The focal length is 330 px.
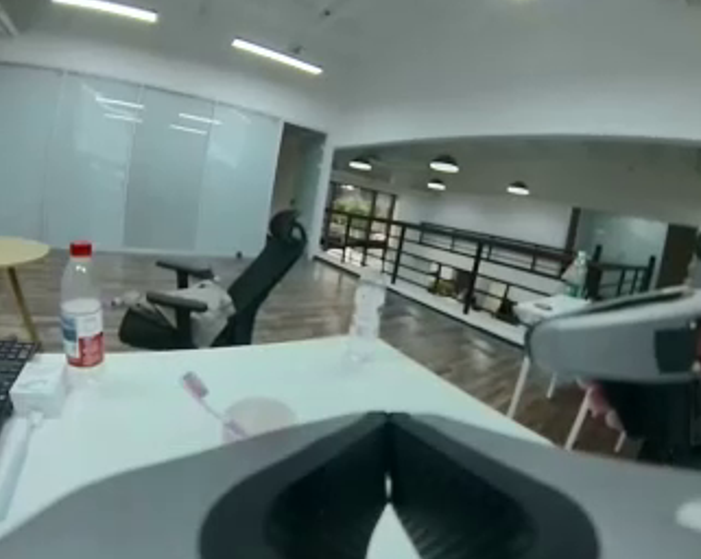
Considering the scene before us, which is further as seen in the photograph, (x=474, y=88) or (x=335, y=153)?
(x=335, y=153)

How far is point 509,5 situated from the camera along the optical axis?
8.568 feet

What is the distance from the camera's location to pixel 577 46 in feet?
7.482

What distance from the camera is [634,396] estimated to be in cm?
13.4

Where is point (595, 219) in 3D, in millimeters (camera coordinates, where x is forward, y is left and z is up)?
(4315, -3825, 903)

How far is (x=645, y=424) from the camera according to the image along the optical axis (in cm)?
13.3

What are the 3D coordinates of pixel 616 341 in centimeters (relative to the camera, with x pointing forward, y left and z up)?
(11.8, -11.6, -2.9)

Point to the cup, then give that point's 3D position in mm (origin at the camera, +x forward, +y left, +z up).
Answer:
(258, 413), at (360, 105, -153)

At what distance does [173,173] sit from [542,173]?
5604 millimetres

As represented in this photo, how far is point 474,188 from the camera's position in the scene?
16.357 feet

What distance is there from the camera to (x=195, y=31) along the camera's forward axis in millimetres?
3821

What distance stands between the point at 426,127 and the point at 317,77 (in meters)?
2.494

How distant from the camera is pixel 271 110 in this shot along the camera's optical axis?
4830 millimetres

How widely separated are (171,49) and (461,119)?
4100mm

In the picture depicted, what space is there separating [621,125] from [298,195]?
4678mm

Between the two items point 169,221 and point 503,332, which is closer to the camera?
point 503,332

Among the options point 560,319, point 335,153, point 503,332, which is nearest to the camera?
point 560,319

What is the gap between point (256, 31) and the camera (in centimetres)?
415.7
